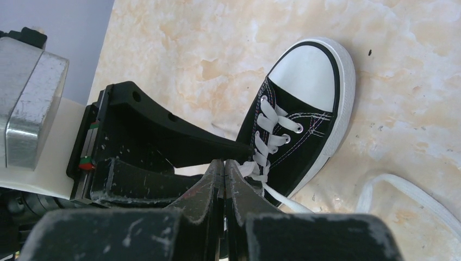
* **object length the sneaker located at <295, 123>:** 13.7 cm
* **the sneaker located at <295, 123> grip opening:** 8.6 cm
